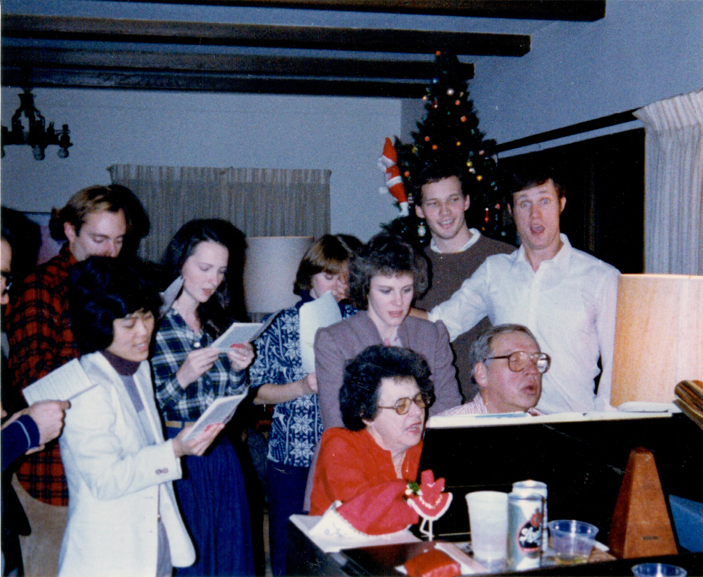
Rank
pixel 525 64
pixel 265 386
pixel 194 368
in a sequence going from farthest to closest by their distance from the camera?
pixel 525 64 → pixel 265 386 → pixel 194 368

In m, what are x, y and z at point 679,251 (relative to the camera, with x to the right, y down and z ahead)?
(1.69, -0.19, 3.41)

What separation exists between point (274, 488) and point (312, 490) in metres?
0.85

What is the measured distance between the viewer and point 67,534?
1750 millimetres

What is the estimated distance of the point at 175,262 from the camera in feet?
7.52

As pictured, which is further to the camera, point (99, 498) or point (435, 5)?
point (435, 5)

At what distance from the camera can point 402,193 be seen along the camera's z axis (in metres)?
4.53

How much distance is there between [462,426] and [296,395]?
42.7 inches

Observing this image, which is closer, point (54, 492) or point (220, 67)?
point (54, 492)

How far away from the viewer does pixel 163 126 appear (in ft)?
21.7

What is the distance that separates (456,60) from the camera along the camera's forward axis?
15.1 ft

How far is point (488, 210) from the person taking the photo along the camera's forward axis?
14.1ft

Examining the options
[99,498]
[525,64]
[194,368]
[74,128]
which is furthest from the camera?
[74,128]

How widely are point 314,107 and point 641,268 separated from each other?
13.6 ft

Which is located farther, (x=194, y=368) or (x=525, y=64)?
(x=525, y=64)

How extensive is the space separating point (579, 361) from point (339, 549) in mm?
1405

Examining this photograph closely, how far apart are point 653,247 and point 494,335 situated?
1.80 metres

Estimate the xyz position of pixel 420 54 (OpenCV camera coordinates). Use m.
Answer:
(0.60, -2.02, 5.69)

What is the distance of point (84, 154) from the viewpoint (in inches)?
255

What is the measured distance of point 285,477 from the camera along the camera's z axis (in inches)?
99.6

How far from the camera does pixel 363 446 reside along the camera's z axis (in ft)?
5.91

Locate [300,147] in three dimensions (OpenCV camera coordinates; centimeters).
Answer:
(-53, -148, 694)

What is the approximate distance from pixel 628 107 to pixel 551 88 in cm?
89
